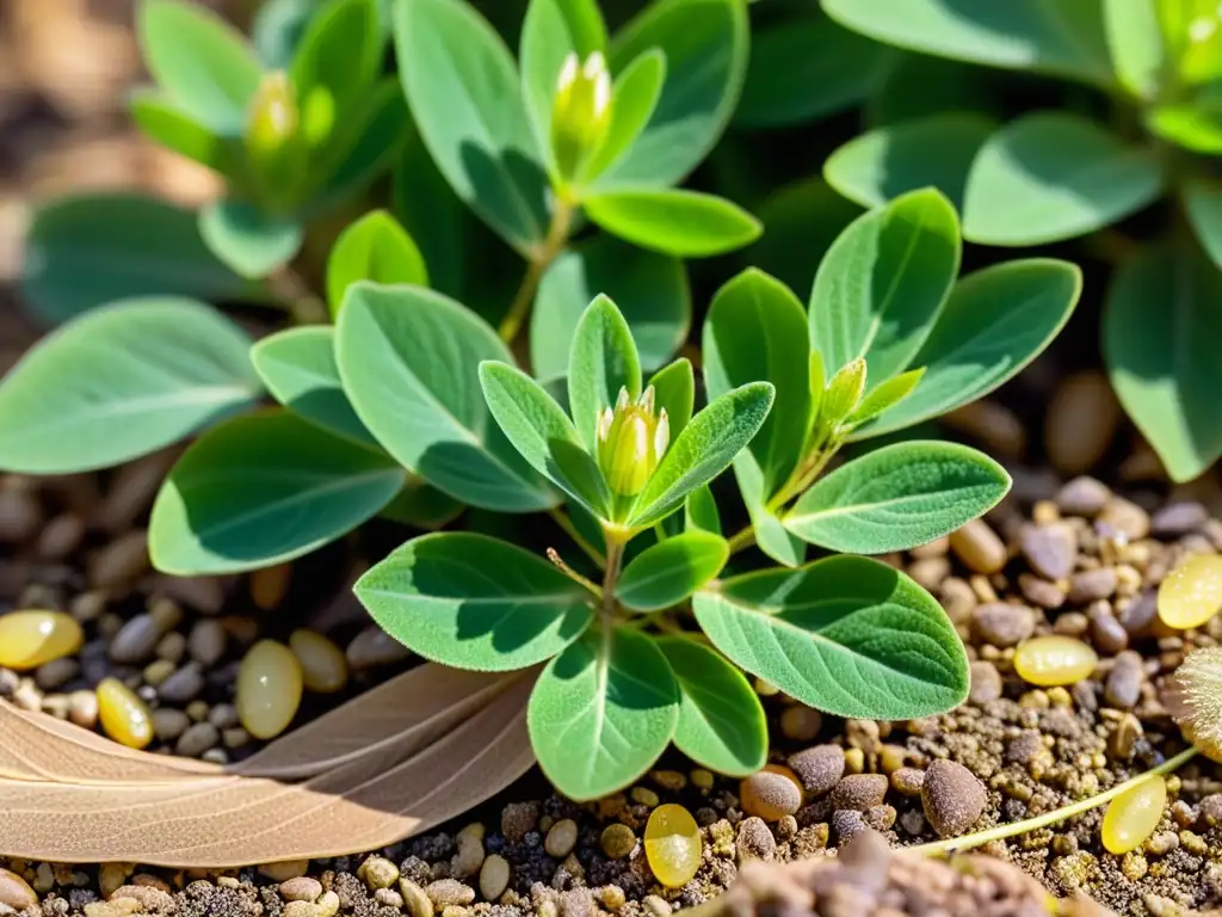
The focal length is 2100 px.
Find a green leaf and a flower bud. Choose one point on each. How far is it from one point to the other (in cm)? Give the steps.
Green leaf: pixel (840, 638), depth ≈ 15.8 cm
Flower bud: pixel (579, 111), depth ≈ 17.3 cm
Gap across the image ≈ 4.6 cm
Depth gap = 17.3 − 15.8 = 1.5 cm
Distance = √(gap across the image² + depth gap²) = √(4.6² + 1.5²) = 4.8 cm
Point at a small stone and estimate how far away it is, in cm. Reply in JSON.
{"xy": [952, 798], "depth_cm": 15.7}
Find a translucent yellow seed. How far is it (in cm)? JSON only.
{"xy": [267, 689], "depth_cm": 17.0}
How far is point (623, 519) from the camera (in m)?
0.157
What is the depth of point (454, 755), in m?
0.164
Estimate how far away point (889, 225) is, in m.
0.166
